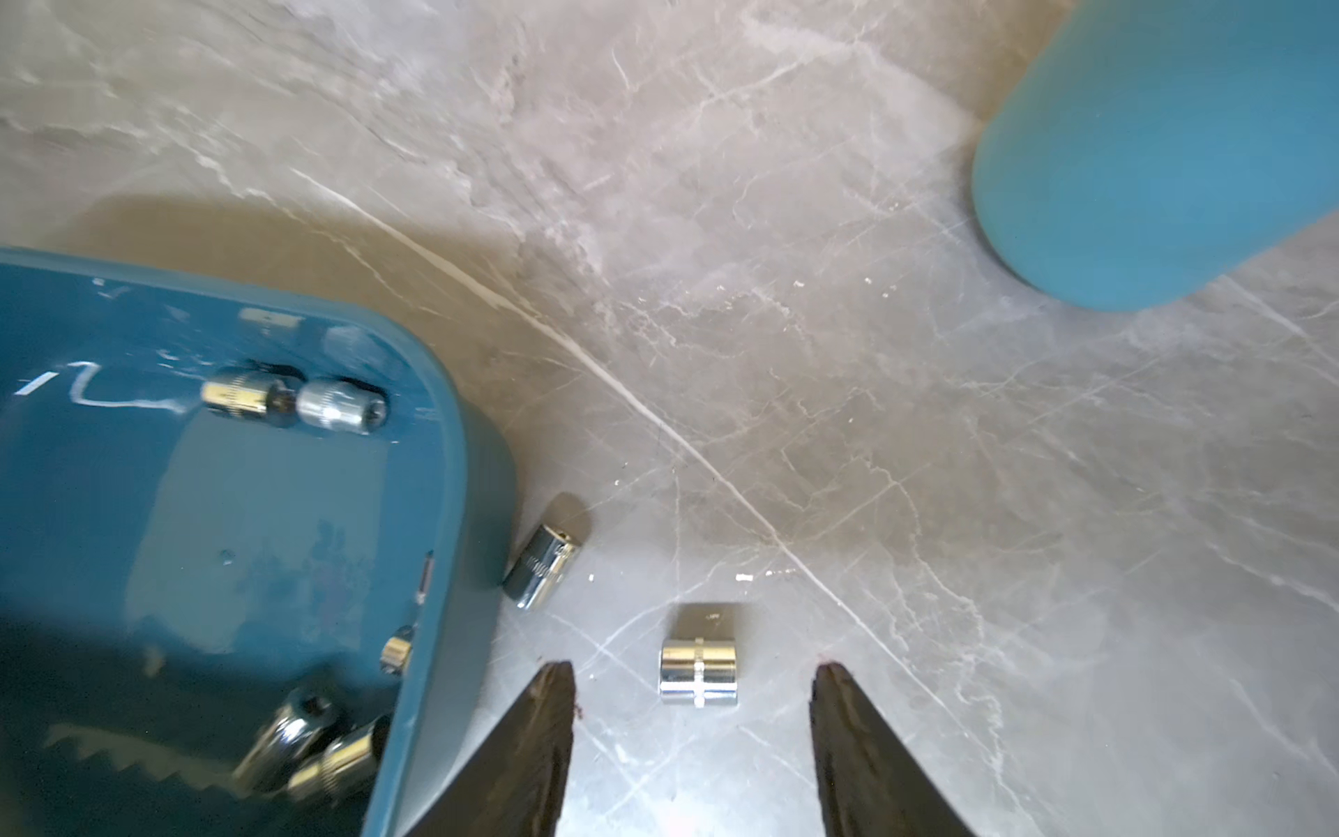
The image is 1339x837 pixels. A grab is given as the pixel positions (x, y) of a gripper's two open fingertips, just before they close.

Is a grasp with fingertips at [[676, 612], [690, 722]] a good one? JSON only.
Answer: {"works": true}

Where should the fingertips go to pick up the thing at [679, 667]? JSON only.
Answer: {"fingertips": [[697, 601], [699, 732]]}

